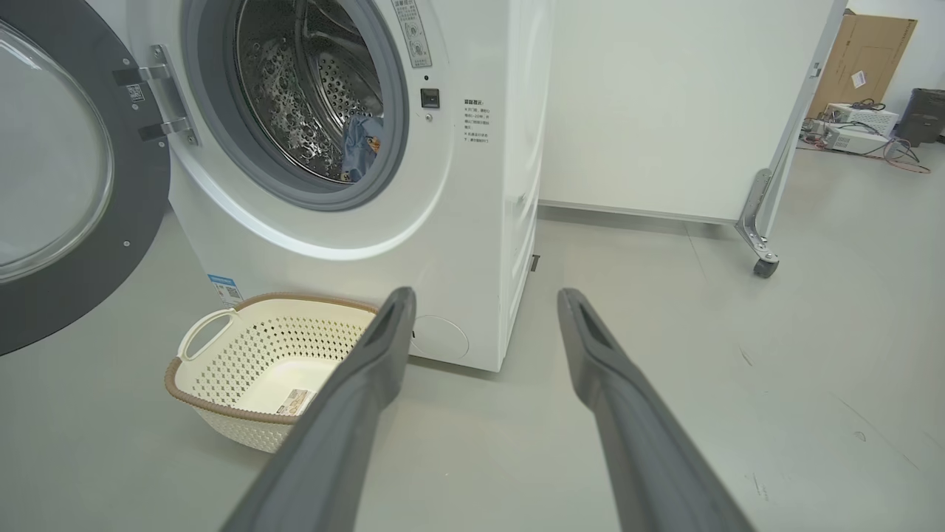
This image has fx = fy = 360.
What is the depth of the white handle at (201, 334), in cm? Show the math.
True size ≈ 10.5 cm
Edges: (178, 356), (230, 308)
Size in pixels = √((230 - 178)² + (356 - 308)²) = 71 px
Distance = focal length × true size / size in pixels = 360 × 10.5 / 71 = 53.2 cm
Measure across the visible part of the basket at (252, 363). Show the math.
True size ≈ 23.9 cm
Edges: (208, 422), (303, 296)
Size in pixels = √((303 - 208)² + (422 - 296)²) = 158 px
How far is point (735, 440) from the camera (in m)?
0.566
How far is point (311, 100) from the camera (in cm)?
87.0
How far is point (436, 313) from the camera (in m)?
0.603
